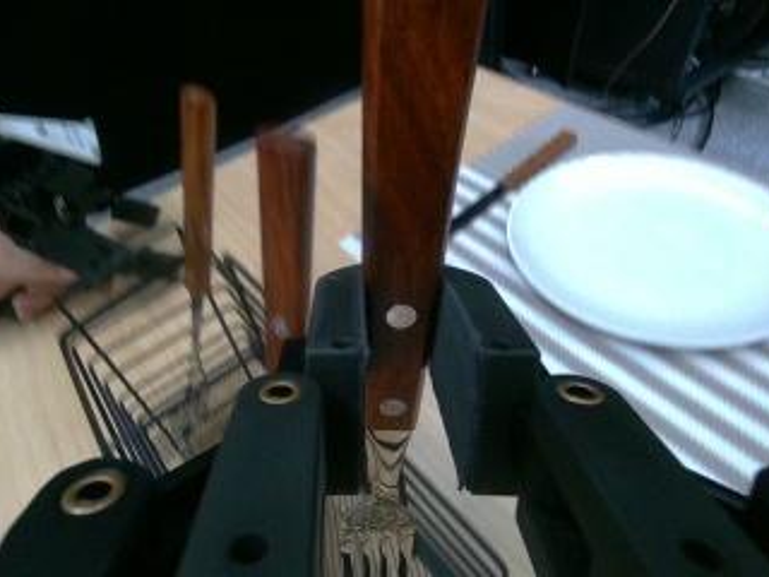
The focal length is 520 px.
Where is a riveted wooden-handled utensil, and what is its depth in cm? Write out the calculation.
Position in the image: (287, 150)
Edges: (262, 250), (310, 248)
Apparent size = √((310 − 262)² + (250 − 248)²) = 48 px
Actual size ≈ 1.4 cm
Depth = focal length × actual size ÷ apparent size = 520 × 1.4 ÷ 48 = 15.2 cm
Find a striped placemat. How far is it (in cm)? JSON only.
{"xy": [750, 407], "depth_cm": 29.5}
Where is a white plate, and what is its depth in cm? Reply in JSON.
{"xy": [662, 246], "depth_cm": 38.4}
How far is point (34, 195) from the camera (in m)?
0.37
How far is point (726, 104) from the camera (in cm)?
162.0
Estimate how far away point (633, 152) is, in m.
0.47
